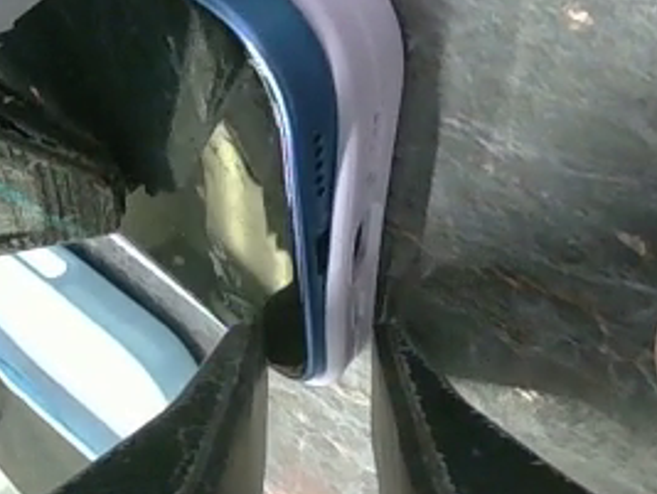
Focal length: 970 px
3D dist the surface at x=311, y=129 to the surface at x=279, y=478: 5 in
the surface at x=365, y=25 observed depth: 4 in
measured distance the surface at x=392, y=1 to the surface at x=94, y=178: 2 in
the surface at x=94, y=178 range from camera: 6 in
